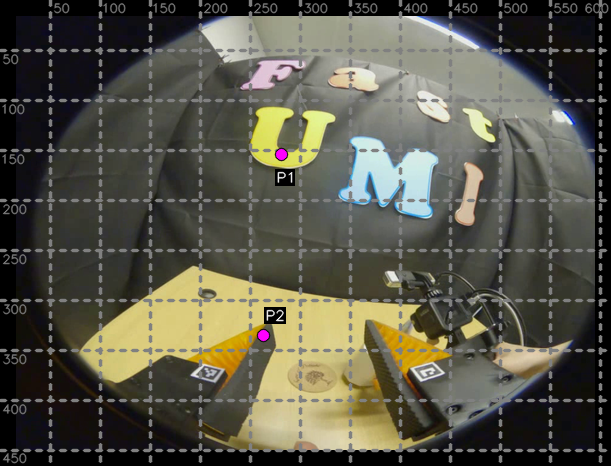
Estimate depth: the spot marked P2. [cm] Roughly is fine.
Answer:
It's roughly 12 cm from the lens.
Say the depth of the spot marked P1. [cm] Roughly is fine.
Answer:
Close to 77 cm.
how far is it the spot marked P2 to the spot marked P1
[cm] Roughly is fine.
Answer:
Around 80 cm.
